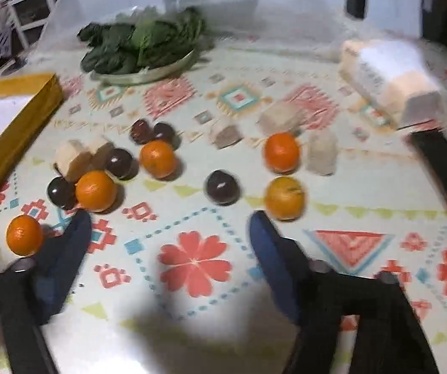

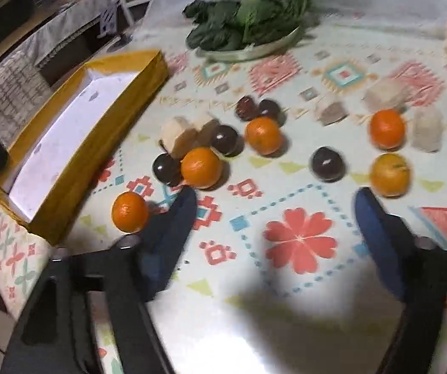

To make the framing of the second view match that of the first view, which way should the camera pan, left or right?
right
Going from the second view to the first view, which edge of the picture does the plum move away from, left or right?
right
